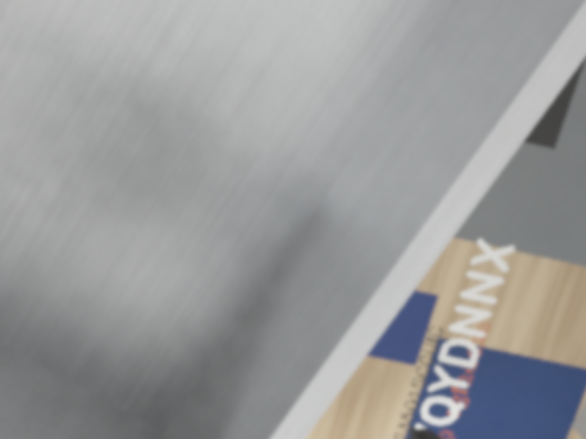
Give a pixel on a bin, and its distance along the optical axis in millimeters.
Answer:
(126, 82), 249 millimeters

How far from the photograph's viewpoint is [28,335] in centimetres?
26.5

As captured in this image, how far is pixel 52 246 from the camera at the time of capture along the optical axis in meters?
0.258

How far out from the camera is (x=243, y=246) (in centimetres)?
26.7

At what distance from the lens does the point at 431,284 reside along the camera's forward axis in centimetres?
28.3

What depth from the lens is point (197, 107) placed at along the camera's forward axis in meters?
0.254

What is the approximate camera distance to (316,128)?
0.261 meters

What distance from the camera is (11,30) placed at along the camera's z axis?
0.240 m
